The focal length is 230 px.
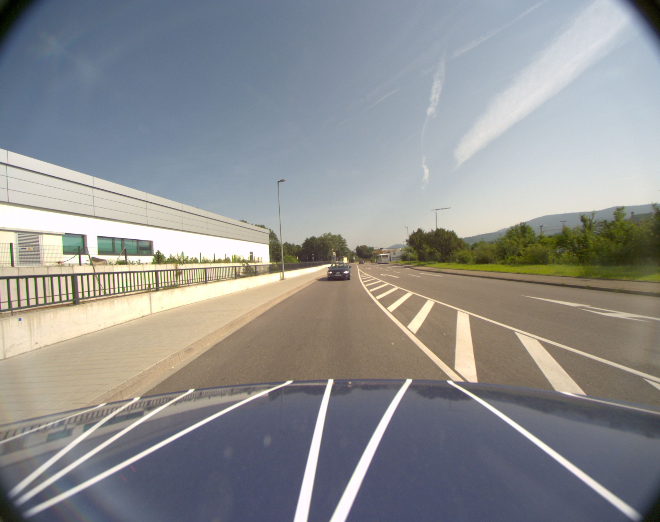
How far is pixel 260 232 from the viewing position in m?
44.2

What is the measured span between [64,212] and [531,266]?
35.1 m

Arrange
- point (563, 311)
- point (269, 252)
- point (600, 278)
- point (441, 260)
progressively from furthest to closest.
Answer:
point (269, 252), point (441, 260), point (600, 278), point (563, 311)

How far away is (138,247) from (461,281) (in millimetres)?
26886

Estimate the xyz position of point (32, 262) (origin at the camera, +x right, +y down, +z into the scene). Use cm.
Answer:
(-1523, -4, 1182)

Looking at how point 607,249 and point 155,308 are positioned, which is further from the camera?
point 607,249

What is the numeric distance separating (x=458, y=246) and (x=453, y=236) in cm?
203

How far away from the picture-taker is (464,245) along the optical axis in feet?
115

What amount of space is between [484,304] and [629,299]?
4780 millimetres

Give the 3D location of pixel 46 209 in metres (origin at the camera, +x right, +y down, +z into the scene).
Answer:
(-18.10, -3.42, 14.73)

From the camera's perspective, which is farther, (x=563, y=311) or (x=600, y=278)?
(x=600, y=278)

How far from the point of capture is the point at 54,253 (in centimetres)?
1260

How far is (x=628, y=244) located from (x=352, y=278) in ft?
59.6

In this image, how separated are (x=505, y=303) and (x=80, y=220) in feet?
85.2

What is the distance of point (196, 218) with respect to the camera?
1085 inches

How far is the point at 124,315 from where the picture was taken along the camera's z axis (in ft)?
20.5

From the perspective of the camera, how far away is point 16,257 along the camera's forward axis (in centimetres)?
1121

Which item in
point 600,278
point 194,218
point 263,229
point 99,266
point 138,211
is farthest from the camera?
point 263,229

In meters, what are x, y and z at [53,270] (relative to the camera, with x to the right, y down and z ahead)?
(-14.08, 0.34, 11.74)

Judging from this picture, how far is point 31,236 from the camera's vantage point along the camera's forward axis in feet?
38.6

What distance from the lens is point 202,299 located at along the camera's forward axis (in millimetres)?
9453

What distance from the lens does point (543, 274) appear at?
14.2m

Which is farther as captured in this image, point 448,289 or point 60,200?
point 60,200
